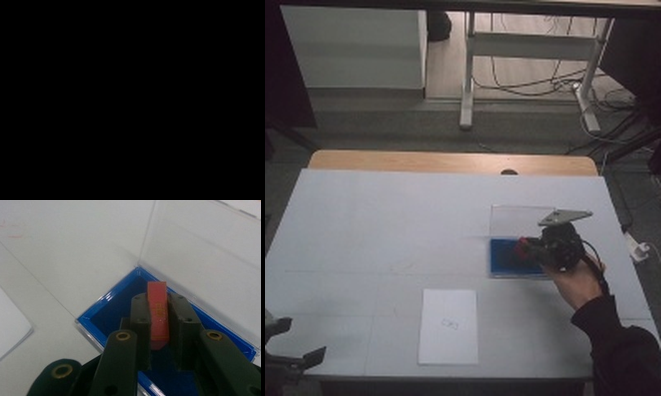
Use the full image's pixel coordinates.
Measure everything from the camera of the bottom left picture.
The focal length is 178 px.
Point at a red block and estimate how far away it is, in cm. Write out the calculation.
Location: (156, 307)
Edges: (156, 281), (158, 348)
Span in the image = sqrt((158 - 156)**2 + (348 - 281)**2) = 67 px
True span ~ 4.0 cm
Distance = focal length * true span / span in the image = 178 * 4.0 / 67 = 10.6 cm
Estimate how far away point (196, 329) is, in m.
0.075
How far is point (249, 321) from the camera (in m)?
0.171
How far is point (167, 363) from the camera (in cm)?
14.0
